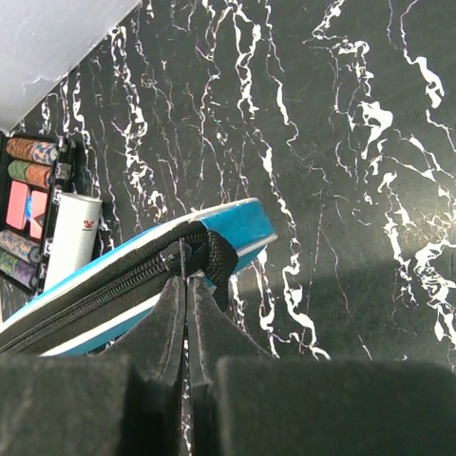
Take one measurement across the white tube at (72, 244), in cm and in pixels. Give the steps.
Physical size ≈ 6.7 cm
Opposite edges: (52, 240), (92, 248)
Apparent size = √((92 − 52)² + (248 − 240)²) = 41 px
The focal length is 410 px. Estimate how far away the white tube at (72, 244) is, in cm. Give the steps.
Depth = focal length × physical size ÷ apparent size = 410 × 6.7 ÷ 41 = 67.0 cm
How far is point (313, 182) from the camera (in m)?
0.442
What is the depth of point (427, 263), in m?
0.365
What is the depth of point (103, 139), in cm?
69.5
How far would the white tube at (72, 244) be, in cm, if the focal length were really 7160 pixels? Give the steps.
Depth = focal length × physical size ÷ apparent size = 7160 × 6.7 ÷ 41 = 1170.0 cm
